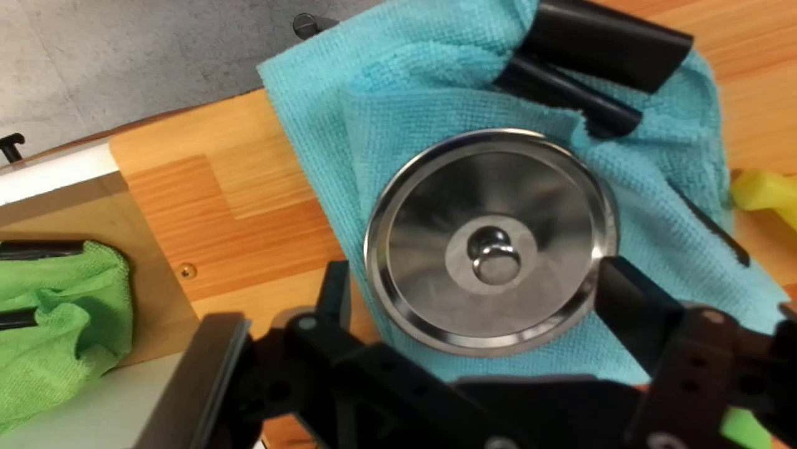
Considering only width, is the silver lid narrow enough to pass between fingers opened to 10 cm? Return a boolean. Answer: True
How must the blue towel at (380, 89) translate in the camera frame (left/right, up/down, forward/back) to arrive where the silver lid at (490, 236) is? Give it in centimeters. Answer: 3.9 right, then 5.1 down, then 0.5 forward
